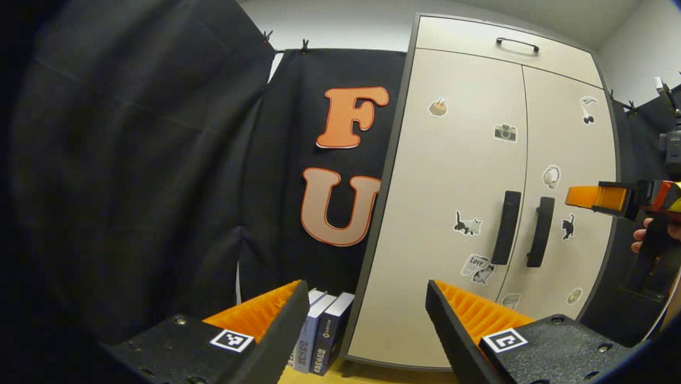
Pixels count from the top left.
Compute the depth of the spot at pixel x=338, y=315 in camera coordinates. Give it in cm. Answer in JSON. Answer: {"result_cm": 44.6}
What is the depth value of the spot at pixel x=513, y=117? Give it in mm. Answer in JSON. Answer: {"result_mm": 356}
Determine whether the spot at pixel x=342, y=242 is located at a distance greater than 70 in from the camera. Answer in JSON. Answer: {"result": false}
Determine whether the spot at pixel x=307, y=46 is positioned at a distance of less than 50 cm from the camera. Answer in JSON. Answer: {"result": false}
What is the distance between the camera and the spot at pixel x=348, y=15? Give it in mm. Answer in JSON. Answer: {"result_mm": 1366}
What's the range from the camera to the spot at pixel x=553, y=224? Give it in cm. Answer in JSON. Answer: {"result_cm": 31.6}
